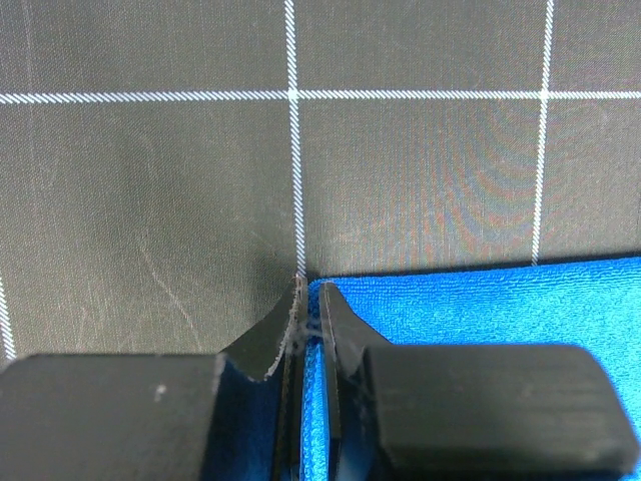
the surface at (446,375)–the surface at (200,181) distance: 5 inches
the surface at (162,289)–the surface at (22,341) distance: 2 inches
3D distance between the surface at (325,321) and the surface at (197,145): 3 inches
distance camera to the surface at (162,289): 6 inches
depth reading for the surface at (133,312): 6 inches
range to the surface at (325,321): 4 inches
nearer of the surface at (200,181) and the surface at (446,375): The surface at (446,375)
